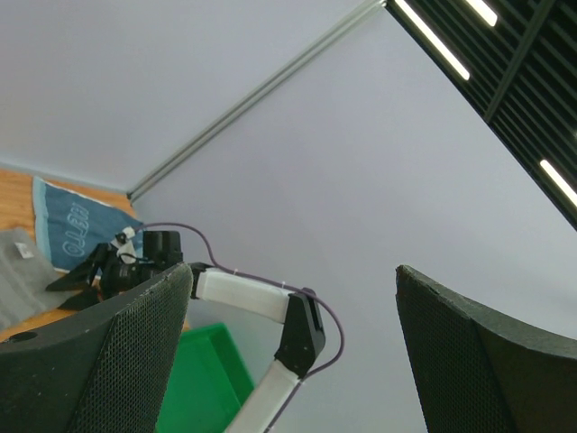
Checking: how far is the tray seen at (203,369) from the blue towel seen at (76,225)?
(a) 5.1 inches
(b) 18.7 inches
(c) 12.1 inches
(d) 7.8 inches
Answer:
b
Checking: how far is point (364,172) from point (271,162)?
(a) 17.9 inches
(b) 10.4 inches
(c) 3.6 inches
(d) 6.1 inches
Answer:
b
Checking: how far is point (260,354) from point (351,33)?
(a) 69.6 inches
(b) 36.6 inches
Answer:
b
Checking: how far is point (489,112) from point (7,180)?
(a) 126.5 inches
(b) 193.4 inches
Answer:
a
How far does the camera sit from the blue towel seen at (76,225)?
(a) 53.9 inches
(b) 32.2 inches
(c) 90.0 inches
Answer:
b
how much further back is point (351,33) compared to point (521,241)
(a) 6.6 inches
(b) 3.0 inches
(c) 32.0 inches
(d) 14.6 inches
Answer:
a
